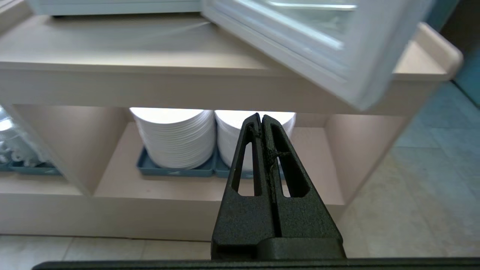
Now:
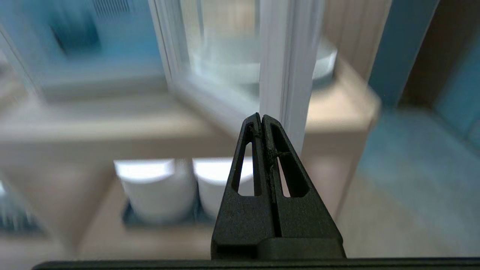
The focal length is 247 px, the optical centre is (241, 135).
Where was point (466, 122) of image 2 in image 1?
out of view
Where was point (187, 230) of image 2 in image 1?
[206, 179]
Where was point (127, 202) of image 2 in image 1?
[142, 149]
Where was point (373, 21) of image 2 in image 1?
out of view
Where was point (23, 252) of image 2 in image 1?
[38, 192]
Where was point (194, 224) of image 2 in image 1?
[213, 175]
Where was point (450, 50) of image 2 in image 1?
out of view
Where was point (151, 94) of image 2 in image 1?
[180, 23]
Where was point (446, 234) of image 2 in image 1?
[452, 197]
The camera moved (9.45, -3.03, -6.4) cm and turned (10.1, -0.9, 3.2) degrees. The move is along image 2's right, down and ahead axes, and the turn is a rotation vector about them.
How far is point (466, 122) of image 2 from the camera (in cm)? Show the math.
Match in image 1: out of view, so can't triangulate
Depth by eye ≈ 171.6 cm
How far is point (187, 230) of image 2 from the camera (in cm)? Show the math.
Match in image 1: (206, 179)
Lens distortion: small
Corrected for the turn = (206, 179) rotated by (-10.1, 0.9, -3.2) degrees = (212, 228)
Disparity in x = 212 - 187 = 25 px
Pixels from centre = 212 - 241 = -29 px
Depth = (focal length * move right - pixels from centre * move ahead) / disparity = (247 * 9.45 - (-29) * (-6.4)) / 25 = (2334.15 - 185.6) / 25 = 2148.55 / 25 = 85.9 cm
